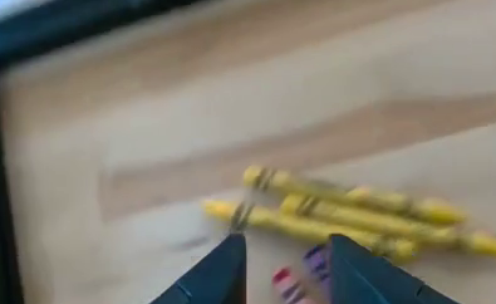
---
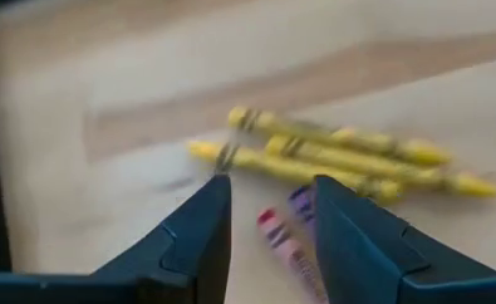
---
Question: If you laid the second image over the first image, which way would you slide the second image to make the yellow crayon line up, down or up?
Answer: Down.

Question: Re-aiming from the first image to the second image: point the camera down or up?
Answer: Down.

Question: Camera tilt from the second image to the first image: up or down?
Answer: Up.

